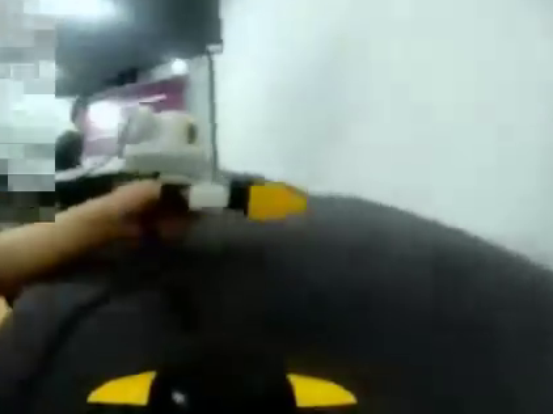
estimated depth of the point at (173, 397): 0.075 metres
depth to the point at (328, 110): 0.882 metres
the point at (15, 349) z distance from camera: 0.106 metres
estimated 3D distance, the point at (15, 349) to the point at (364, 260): 0.340 metres
